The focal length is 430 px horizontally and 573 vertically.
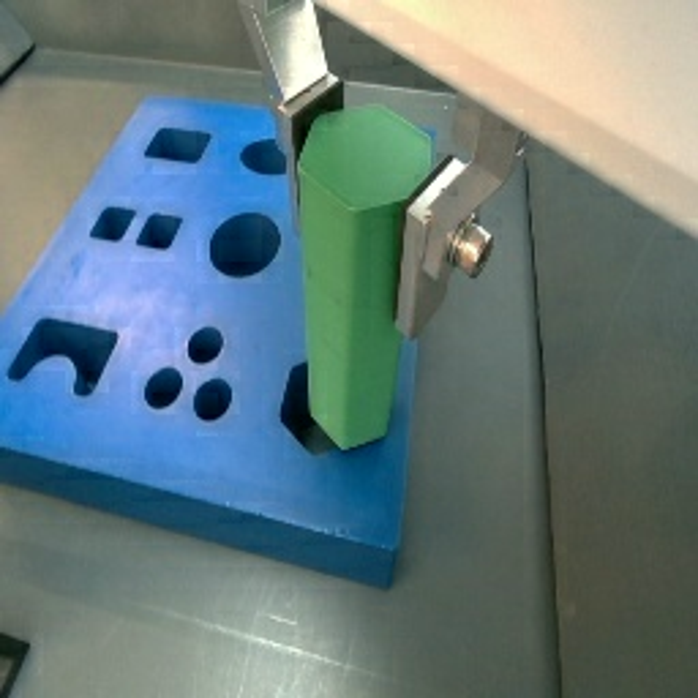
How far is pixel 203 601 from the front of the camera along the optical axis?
0.210m

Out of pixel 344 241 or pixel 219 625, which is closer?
pixel 344 241

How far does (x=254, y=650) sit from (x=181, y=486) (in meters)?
0.070

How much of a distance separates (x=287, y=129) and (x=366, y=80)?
0.335 metres

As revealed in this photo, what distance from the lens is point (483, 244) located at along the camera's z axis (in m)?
0.108

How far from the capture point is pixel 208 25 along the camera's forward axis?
1.404 ft

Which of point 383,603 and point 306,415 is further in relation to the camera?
point 306,415

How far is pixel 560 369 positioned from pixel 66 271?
292 mm

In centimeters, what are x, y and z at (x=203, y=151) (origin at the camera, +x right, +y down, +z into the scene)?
(-10.3, -11.1, 31.7)

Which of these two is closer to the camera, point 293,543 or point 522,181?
point 293,543

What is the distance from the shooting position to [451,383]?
0.265 m

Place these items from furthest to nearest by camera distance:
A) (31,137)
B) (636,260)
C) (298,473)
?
(31,137), (636,260), (298,473)

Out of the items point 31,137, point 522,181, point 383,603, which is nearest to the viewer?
point 383,603

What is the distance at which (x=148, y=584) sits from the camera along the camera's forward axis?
0.702 ft

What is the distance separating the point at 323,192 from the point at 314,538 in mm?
115

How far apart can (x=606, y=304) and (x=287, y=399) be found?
0.184 metres

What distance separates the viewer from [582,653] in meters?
0.182

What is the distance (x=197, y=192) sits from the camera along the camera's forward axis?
27.8cm

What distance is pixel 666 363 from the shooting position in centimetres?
20.1

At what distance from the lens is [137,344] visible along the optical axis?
0.221 meters

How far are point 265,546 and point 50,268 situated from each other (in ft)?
0.583

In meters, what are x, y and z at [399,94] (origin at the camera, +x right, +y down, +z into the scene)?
(0.057, -0.188, 0.415)

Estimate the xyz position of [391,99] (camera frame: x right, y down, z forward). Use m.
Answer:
(0.049, -0.182, 0.412)
